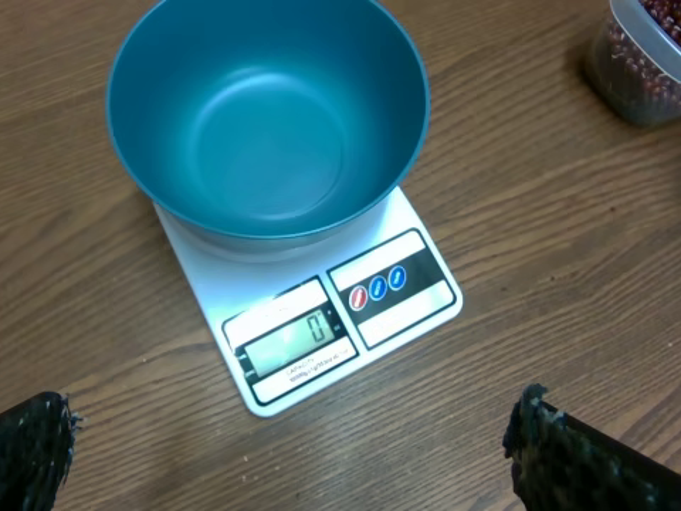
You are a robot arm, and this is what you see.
> Forward distance along the gripper's pointing direction, fingertips to the blue bowl at column 268, row 94, in inches? Digits only.
10.1
> Forward distance along the gripper's pointing direction, fingertips to the white scale at column 312, row 311, in inches? Digits only.
6.8
> Lateral offset, tool tip to the white scale at column 312, row 311, in inches?
0.4 to the right
> Which way should you move, and how far in each direction, so you point directly at the blue bowl at column 268, row 94, in inches?
0.7 to the left / 1.3 up
